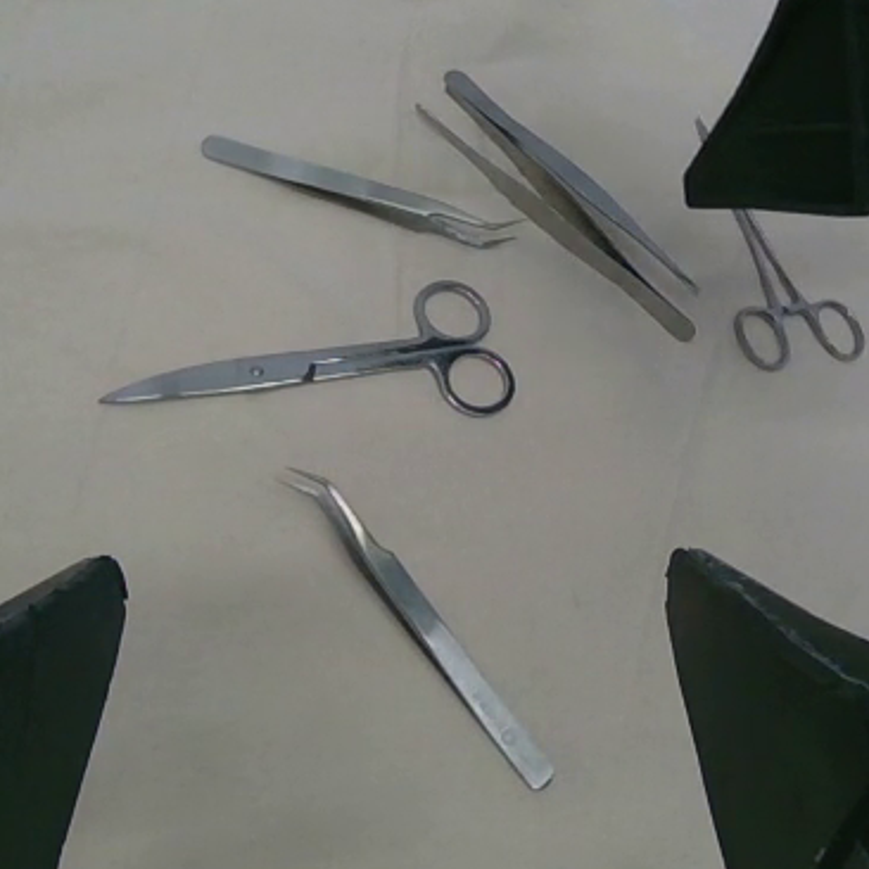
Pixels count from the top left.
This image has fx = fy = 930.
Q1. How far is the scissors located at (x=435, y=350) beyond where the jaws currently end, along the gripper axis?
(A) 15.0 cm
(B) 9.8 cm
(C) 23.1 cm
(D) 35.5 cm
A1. A

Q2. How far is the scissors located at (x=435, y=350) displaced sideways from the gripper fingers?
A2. Right by 0.5 cm

